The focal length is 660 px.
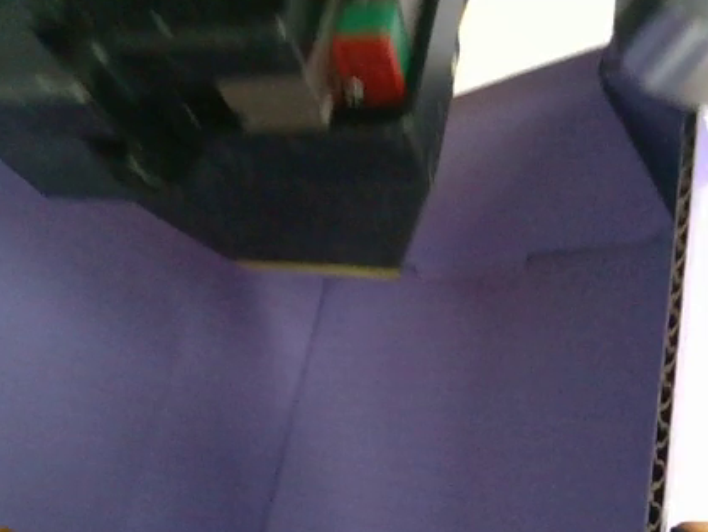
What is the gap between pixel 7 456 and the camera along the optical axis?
0.427 ft

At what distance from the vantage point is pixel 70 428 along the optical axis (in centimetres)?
14.0

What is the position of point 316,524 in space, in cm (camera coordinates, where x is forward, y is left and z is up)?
(16.8, 1.0, -6.8)

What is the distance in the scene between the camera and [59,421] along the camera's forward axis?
13.9cm

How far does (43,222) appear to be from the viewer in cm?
13.7

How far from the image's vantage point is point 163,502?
0.518 feet

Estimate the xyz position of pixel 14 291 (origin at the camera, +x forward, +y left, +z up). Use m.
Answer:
(0.133, 0.070, -0.005)

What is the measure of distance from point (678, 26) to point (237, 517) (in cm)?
15.8

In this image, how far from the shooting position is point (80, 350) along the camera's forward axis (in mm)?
143

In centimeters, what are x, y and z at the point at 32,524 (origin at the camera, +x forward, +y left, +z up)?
(13.3, 6.8, -5.4)

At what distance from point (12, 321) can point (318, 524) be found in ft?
0.295

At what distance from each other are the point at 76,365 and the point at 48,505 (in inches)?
1.20

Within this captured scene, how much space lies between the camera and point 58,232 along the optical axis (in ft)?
0.459

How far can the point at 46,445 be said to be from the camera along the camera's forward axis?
5.37 inches

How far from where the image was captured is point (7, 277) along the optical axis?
0.432ft
